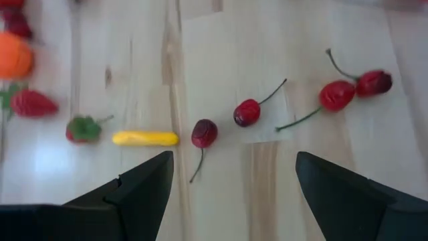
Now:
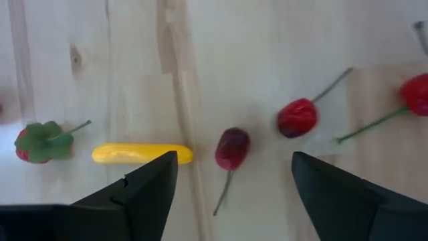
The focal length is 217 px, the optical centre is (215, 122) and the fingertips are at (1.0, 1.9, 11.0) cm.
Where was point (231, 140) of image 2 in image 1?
[201, 126]
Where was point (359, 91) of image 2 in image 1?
[293, 95]
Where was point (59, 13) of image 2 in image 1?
[101, 47]
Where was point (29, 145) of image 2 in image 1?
[74, 130]
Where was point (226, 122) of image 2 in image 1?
[202, 116]
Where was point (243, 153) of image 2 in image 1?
[211, 137]
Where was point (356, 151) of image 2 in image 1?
[292, 138]
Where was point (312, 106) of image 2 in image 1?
[256, 104]
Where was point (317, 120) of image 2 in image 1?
[261, 114]
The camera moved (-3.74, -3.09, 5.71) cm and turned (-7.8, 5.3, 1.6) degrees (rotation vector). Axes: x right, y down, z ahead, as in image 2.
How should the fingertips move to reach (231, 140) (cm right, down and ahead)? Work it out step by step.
In image 1: (201, 126)
Lens distortion: small
With the camera's turn undone = (201, 126) rotated by (7.8, -5.3, -1.6) degrees = (180, 97)
Shift in x = 180 - 231 = -51 px
Pixels from centre = 180 - 215 = -35 px
Depth = (focal length · move right - pixels from centre · move ahead) / shift = (217 · (-3.74) - (-35) · 5.71) / (-51) = (-811.58 - (-199.85)) / (-51) = -611.73 / (-51) = 12.0 cm
Right of the camera = (x - centre x) · depth / focal length = (231 - 215) · 12.0 / 217 = 0.9 cm
Down from the camera = (y - centre y) · depth / focal length = (140 - 122) · 12.0 / 217 = 1.0 cm
Offset = (right, down, depth) - fingertips = (0.9, 1.0, 12.0) - (1.0, 1.9, 11.0) = (-0.1, -0.9, 1.0) cm
Would closing now pinch that exact spot? maybe
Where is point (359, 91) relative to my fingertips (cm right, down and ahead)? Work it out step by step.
In image 1: (293, 95)
Lens distortion: small
With the camera's turn undone = (293, 95) rotated by (7.8, -5.3, -1.6) degrees = (272, 64)
Shift in x = 272 - 359 = -87 px
Pixels from centre = 272 - 215 = 57 px
Depth = (focal length · move right - pixels from centre · move ahead) / shift = (217 · (-3.74) - 57 · 5.71) / (-87) = (-811.58 - 325.47) / (-87) = -1137.05 / (-87) = 13.1 cm
Right of the camera = (x - centre x) · depth / focal length = (359 - 215) · 13.1 / 217 = 8.7 cm
Down from the camera = (y - centre y) · depth / focal length = (91 - 122) · 13.1 / 217 = -1.9 cm
Offset = (right, down, depth) - fingertips = (8.7, -1.9, 13.1) - (1.0, 1.9, 11.0) = (7.7, -3.8, 2.1) cm
Would closing now pinch that exact spot? no
